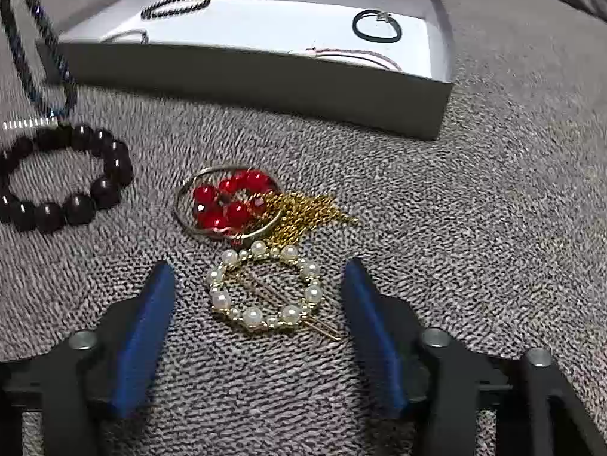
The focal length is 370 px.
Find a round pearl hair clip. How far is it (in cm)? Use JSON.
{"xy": [291, 313], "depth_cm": 11.3}
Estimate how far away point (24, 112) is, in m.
0.228
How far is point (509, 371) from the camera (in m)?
0.061
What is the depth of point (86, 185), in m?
0.169
